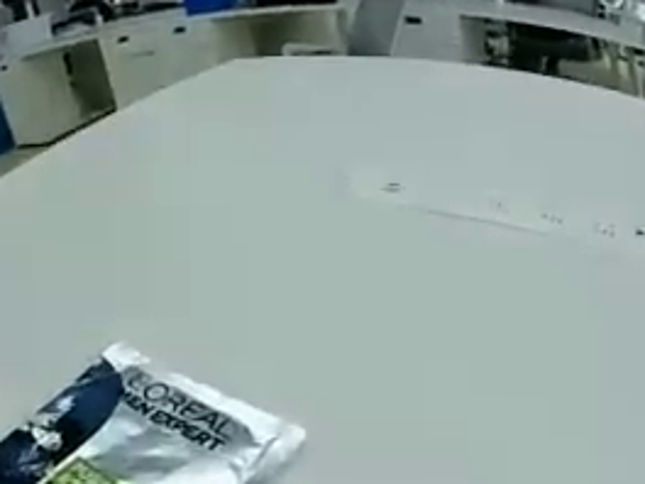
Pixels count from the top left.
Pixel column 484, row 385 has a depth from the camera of 0.22 m.
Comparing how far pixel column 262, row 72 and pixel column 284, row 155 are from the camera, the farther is pixel column 262, row 72.
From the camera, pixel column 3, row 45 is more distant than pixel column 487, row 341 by 2.69 m.
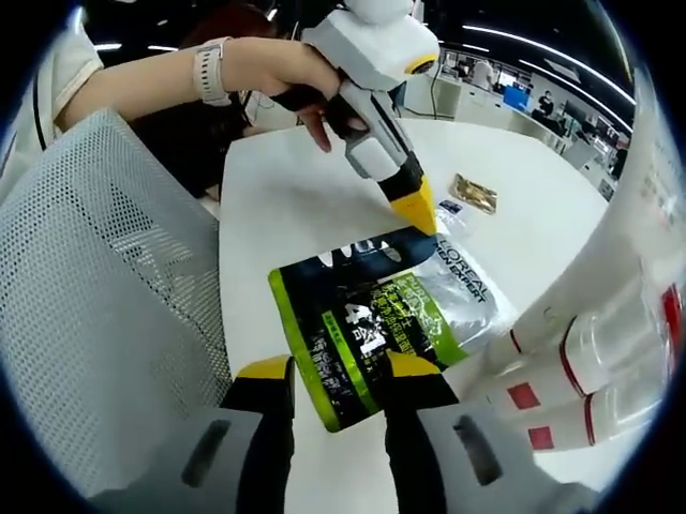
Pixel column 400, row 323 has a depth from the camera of 0.14 m.
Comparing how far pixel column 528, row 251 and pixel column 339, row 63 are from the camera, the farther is pixel column 528, row 251.
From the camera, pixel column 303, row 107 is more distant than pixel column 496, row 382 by 0.07 m.
